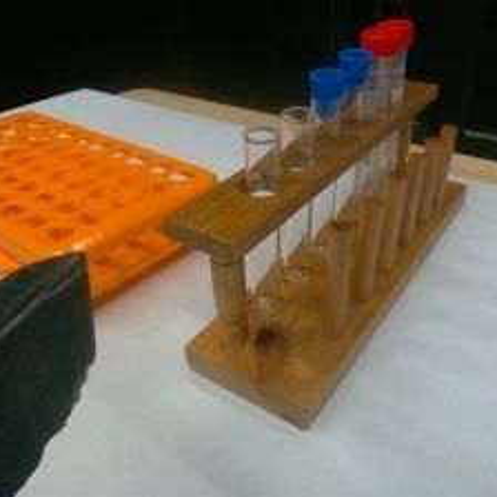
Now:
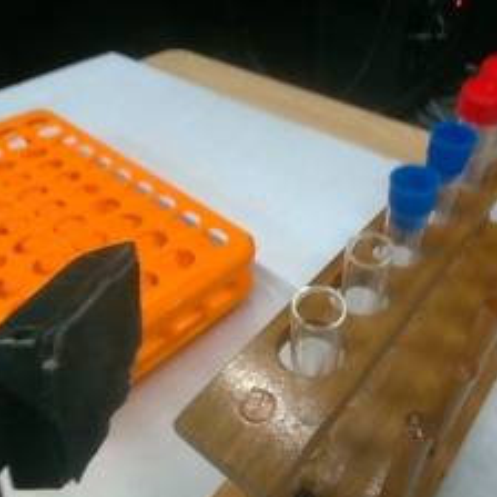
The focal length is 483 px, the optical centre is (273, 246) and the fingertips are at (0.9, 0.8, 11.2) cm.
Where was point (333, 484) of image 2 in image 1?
[287, 325]
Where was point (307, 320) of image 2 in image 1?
[259, 176]
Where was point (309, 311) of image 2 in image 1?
[261, 171]
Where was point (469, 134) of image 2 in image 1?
[365, 54]
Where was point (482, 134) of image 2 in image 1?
[376, 59]
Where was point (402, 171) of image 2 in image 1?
[319, 71]
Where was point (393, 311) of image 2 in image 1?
[320, 167]
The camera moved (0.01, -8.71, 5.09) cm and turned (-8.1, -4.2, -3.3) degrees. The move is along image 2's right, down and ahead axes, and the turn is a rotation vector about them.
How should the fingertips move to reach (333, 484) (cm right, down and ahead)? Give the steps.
Same point in image 1: (287, 325)
Lens distortion: small
Corrected for the turn = (287, 325) rotated by (8.1, 4.2, 3.3) degrees = (320, 258)
Shift in y = 258 - 484 = -226 px
Pixels from centre = 258 - 246 = 12 px
Depth = (focal length * move down - pixels from centre * move ahead) / shift = (483 * (-8.71) - 12 * 5.09) / (-226) = (-4206.93 - 61.08) / (-226) = -4268.01 / (-226) = 18.9 cm
Right of the camera = (x - centre x) * depth / focal length = (333 - 273) * 18.9 / 483 = 2.3 cm
Down from the camera = (y - centre y) * depth / focal length = (484 - 246) * 18.9 / 483 = 9.3 cm
Offset = (right, down, depth) - fingertips = (2.3, 9.3, 18.9) - (0.9, 0.8, 11.2) = (1.4, 8.5, 7.7) cm
Would the fingertips close on that exact spot? no
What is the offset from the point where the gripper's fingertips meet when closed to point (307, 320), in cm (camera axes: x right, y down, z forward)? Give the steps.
Same point in image 1: (259, 176)
Lens distortion: small
Corrected for the turn = (259, 176) rotated by (8.1, 4.2, 3.3) degrees = (301, 105)
Shift in y = 105 - 320 = -215 px
Pixels from centre = 105 - 246 = -141 px
Depth = (focal length * move down - pixels from centre * move ahead) / shift = (483 * (-8.71) - (-141) * 5.09) / (-215) = (-4206.93 - (-717.69)) / (-215) = -3489.24 / (-215) = 16.2 cm
Right of the camera = (x - centre x) * depth / focal length = (307 - 273) * 16.2 / 483 = 1.1 cm
Down from the camera = (y - centre y) * depth / focal length = (320 - 246) * 16.2 / 483 = 2.5 cm
Offset = (right, down, depth) - fingertips = (1.1, 2.5, 16.2) - (0.9, 0.8, 11.2) = (0.2, 1.7, 5.0) cm
Would the fingertips close on that exact spot? no
